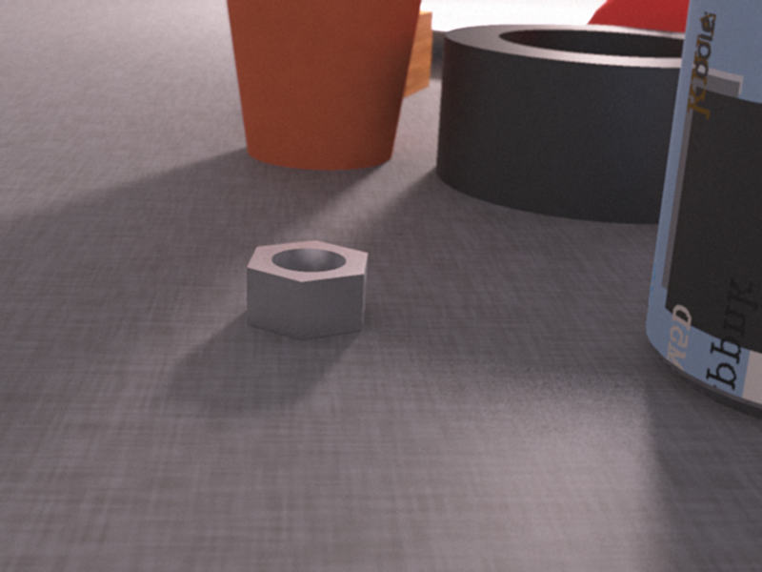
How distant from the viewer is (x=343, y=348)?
230 mm

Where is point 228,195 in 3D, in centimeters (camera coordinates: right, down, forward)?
(-4.8, -2.9, 34.2)

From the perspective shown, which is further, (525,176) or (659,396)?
(525,176)

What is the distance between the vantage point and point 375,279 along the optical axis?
0.273 meters

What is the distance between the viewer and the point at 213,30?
75.1 cm

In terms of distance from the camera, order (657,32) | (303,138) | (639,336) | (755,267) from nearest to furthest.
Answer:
(755,267)
(639,336)
(303,138)
(657,32)

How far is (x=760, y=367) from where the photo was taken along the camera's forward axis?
200mm

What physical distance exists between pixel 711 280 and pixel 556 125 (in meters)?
0.131

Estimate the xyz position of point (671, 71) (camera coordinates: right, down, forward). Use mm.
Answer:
(85, -63, 317)

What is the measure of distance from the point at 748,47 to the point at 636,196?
0.140 metres

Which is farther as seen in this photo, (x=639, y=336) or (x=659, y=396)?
(x=639, y=336)

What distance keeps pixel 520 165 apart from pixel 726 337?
0.468 feet

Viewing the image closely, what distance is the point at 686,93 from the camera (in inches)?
8.28

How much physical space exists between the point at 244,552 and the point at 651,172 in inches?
8.30

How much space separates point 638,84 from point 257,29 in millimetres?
129

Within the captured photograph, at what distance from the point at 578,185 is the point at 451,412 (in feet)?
0.478

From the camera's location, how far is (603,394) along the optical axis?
215 mm

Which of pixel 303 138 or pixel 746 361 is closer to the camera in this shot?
pixel 746 361

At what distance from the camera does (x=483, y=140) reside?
345 millimetres

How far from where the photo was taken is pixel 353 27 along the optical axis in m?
0.359

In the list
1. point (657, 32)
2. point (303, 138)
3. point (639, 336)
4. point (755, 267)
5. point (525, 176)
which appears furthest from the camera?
point (657, 32)

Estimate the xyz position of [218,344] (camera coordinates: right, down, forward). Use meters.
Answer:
(-0.035, 0.012, 0.229)

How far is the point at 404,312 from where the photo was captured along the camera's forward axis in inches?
9.94
